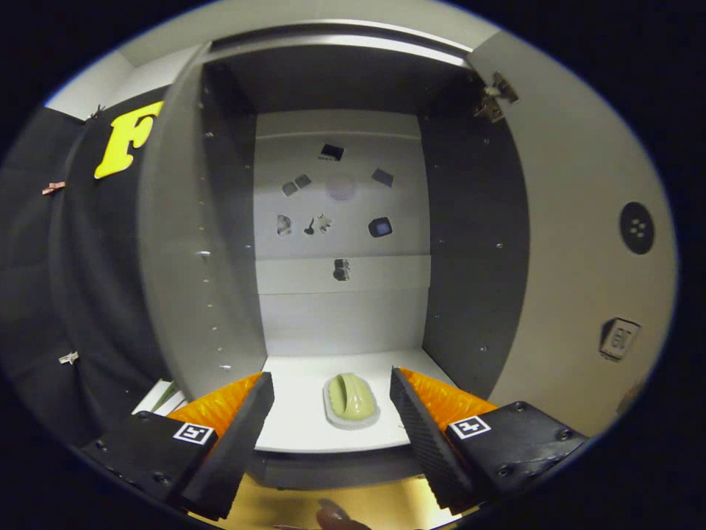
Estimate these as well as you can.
- Let me know the depth of the cabinet floor at [303, 427].
(A) 254 mm (B) 1273 mm (C) 744 mm (D) 434 mm
- A
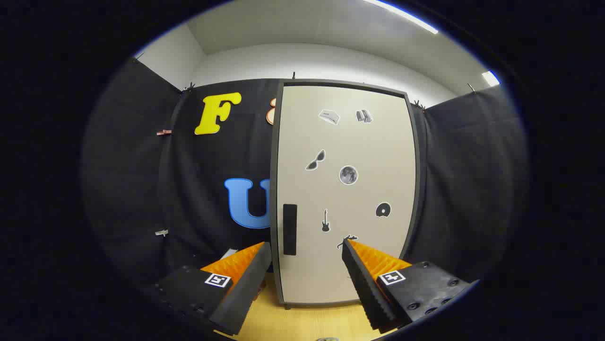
- Let me know the depth of the spot at pixel [308, 67].
(A) 962 mm (B) 1485 mm
- A
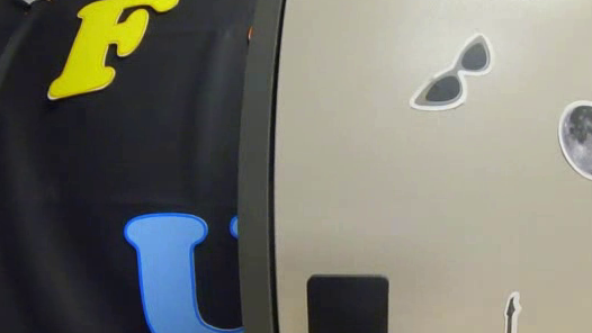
- Let me know the depth of the white cabinet door at [503, 237].
(A) 438 mm (B) 781 mm (C) 138 mm (D) 246 mm
- C
